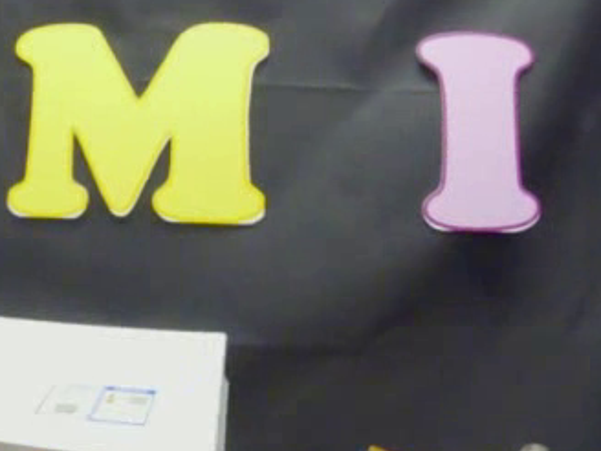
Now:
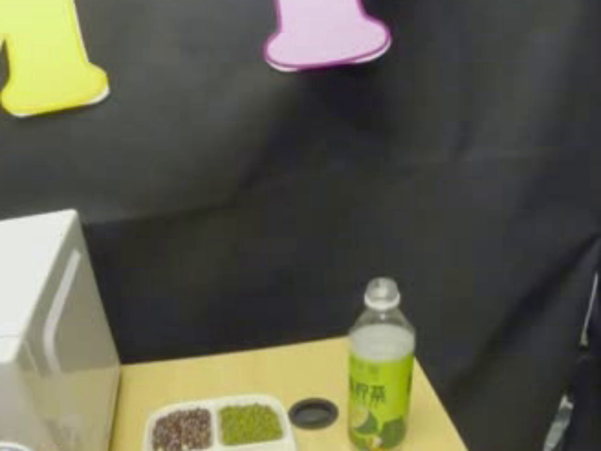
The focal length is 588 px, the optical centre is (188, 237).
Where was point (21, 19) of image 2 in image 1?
[191, 121]
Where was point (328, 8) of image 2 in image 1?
[490, 174]
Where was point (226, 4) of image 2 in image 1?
[394, 151]
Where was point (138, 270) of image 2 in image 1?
[248, 395]
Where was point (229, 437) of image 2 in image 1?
out of view
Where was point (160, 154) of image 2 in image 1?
[301, 286]
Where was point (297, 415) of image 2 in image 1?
out of view
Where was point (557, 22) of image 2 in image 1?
out of view
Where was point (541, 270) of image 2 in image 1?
out of view
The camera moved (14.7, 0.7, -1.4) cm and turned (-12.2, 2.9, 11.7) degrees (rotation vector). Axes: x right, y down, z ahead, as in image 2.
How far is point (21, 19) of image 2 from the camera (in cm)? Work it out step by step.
Match in image 1: (191, 121)
Lens distortion: too large to triangulate
Estimated depth ≈ 74.1 cm
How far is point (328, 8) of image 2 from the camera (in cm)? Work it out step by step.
Match in image 1: (490, 174)
Lens distortion: too large to triangulate
Estimated depth ≈ 72.9 cm
